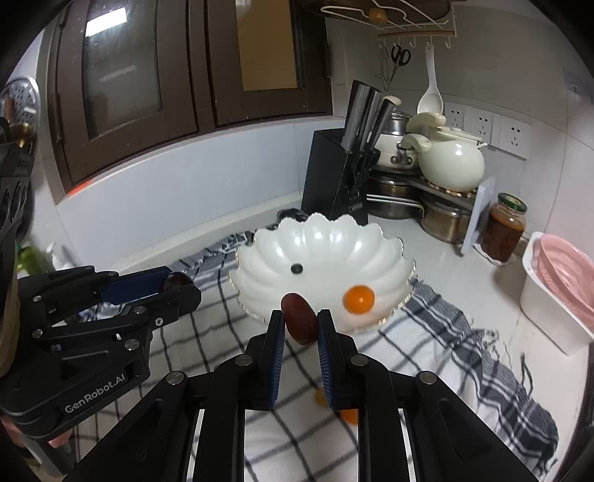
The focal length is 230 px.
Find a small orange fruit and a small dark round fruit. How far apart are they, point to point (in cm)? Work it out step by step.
Small orange fruit: at (359, 298), depth ≈ 31.1 cm
Small dark round fruit: at (300, 317), depth ≈ 11.7 cm
Gap across the image ≈ 8.8 cm
Depth gap = 31.1 − 11.7 = 19.4 cm
Distance = √(gap across the image² + depth gap²) = √(8.8² + 19.4²) = 21.3 cm
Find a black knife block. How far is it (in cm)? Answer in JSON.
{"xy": [329, 190], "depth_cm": 45.9}
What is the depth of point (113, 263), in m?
0.395
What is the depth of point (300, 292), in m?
0.375
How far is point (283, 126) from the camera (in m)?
0.482
